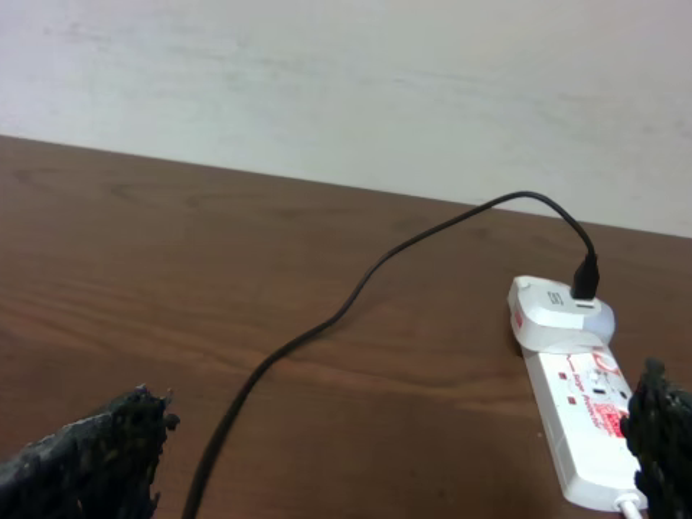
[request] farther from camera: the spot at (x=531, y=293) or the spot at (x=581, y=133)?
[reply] The spot at (x=581, y=133)
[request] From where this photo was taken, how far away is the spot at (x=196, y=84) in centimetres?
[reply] 58.4 cm
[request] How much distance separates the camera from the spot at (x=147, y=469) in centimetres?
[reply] 9.5 cm
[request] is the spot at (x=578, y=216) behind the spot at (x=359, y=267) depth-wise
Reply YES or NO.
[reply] YES
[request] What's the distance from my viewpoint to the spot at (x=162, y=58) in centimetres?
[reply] 57.6 cm
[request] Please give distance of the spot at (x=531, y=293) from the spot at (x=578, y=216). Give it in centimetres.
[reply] 32.3 cm
